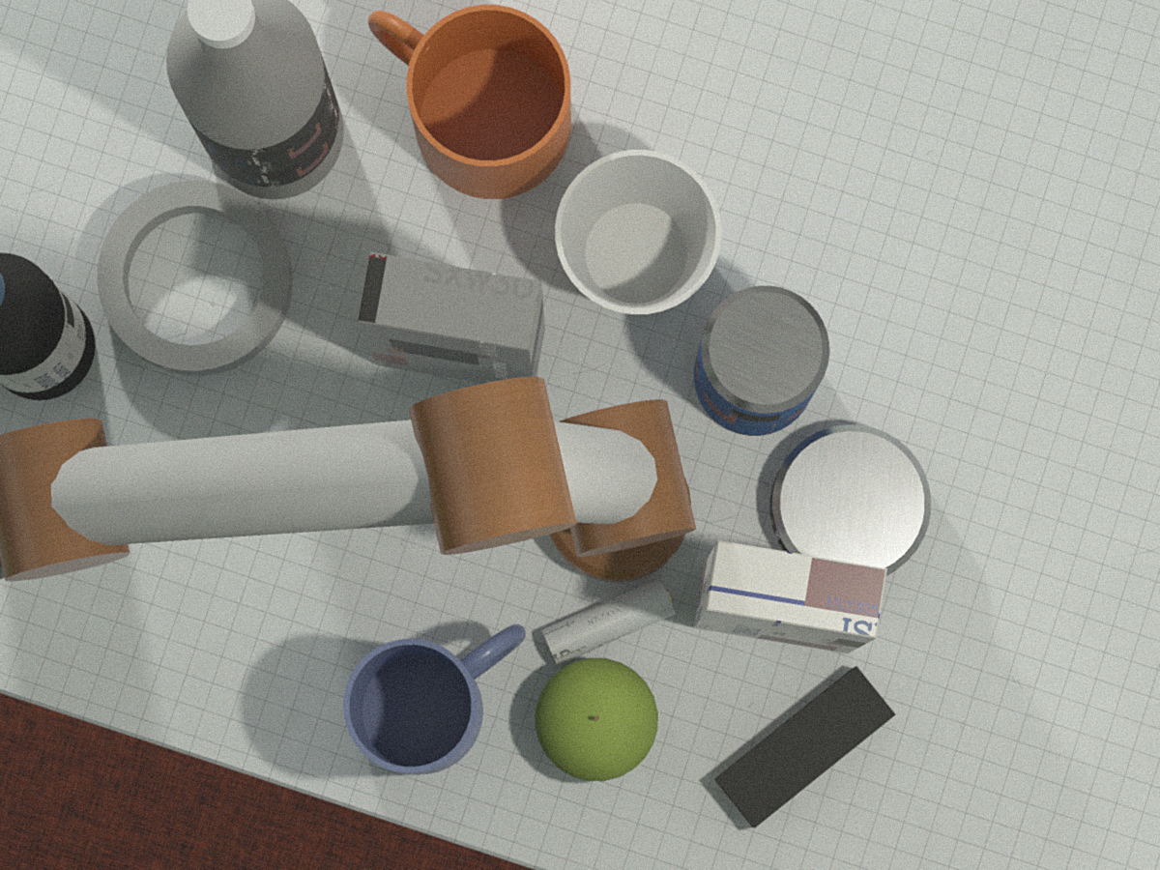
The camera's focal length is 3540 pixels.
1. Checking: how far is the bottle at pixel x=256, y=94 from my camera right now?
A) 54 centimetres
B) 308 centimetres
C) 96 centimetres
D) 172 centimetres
D)
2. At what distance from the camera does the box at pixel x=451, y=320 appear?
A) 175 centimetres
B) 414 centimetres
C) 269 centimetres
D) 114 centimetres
A)
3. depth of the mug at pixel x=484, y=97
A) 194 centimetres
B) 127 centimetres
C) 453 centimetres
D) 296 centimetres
A)
